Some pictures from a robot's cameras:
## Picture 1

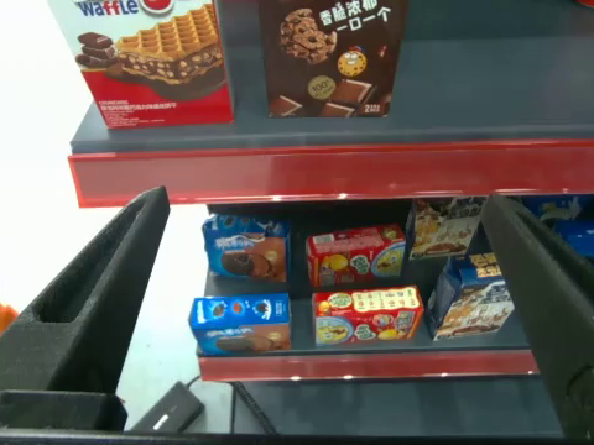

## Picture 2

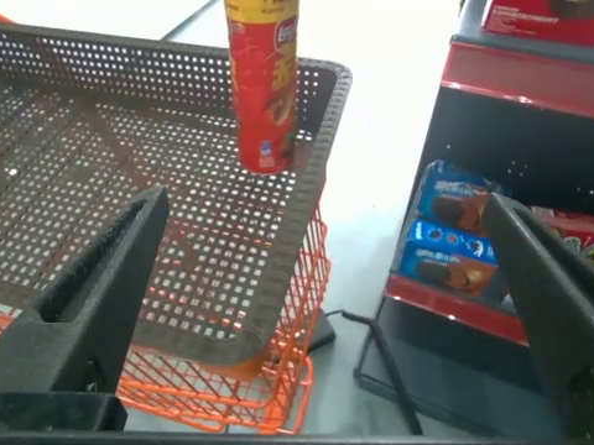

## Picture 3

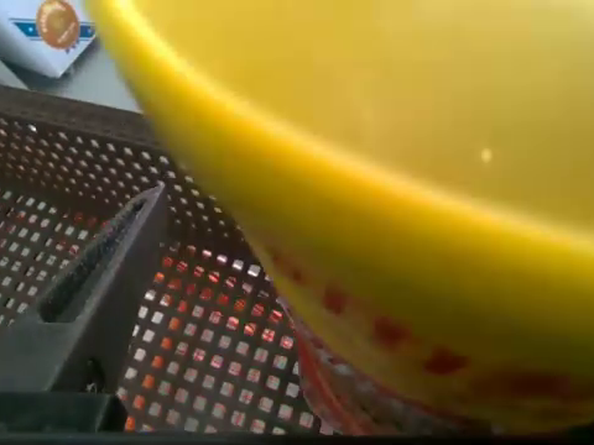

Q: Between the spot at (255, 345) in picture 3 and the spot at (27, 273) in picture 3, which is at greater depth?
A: The spot at (27, 273) in picture 3 lies farther out.
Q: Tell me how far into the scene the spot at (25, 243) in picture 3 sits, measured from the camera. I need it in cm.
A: Approximately 28.0 cm.
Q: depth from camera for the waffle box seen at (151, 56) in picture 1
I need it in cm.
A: The waffle box seen at (151, 56) in picture 1 sits about 26.4 cm away.
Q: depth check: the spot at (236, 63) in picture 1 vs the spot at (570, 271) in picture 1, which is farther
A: The spot at (236, 63) in picture 1, by depth.
